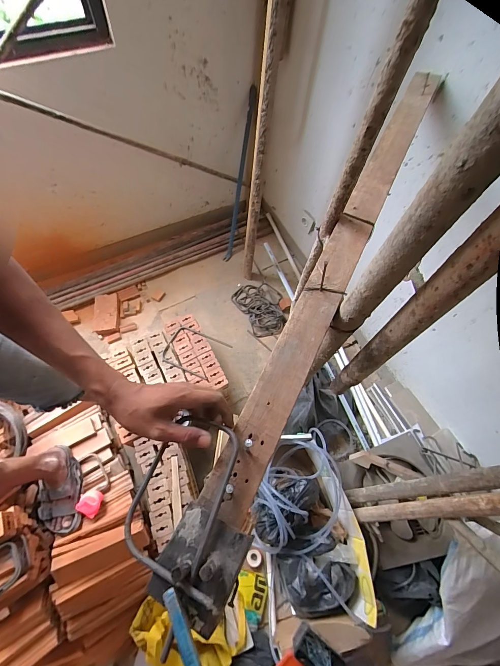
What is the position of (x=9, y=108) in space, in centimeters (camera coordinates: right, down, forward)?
(-70.2, -65.5, 89.2)

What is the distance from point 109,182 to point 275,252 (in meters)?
0.870

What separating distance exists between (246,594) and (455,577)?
631 millimetres

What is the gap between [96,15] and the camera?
2.853 feet

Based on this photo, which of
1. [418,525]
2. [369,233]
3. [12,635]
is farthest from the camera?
[418,525]

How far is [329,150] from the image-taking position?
1.150 meters

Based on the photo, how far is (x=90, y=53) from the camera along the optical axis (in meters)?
0.923

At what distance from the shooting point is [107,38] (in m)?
0.922

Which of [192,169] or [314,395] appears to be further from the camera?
[192,169]

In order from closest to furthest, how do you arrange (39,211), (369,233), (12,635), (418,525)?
(369,233)
(12,635)
(418,525)
(39,211)

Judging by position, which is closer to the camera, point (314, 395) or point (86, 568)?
point (86, 568)

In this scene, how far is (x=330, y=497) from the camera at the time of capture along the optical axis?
105.0cm

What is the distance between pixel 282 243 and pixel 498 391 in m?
1.228

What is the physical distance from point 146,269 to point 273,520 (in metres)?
1.261

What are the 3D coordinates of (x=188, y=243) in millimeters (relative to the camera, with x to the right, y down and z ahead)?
(-330, -484, 1649)

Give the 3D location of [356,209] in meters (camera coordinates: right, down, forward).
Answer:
(0.186, -0.215, 0.532)

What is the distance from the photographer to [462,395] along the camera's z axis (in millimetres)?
1075

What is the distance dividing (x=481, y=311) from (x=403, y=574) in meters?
0.863

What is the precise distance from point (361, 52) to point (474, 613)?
5.296 ft

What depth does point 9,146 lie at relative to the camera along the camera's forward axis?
1.011 meters

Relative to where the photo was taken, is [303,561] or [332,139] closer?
[303,561]

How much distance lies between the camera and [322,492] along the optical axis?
111.3cm

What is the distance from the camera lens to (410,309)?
37.2 cm
